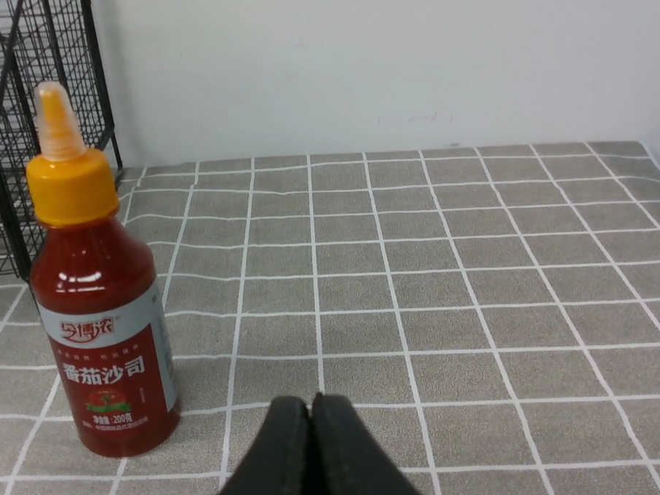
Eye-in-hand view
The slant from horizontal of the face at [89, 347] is 89 deg.
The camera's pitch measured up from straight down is 57 deg.
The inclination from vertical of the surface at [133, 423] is 3 deg.
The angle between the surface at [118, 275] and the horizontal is 58 deg.
